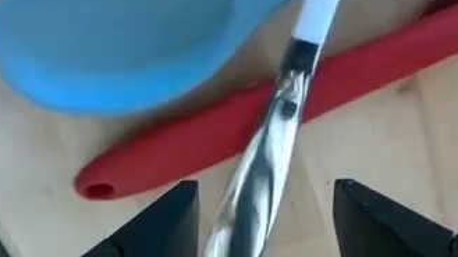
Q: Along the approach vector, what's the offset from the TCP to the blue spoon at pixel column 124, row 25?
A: Approximately 51 mm
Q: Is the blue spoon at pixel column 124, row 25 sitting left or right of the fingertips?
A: Left
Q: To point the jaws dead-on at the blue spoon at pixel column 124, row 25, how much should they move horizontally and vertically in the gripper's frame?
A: Left 45 mm, up 35 mm
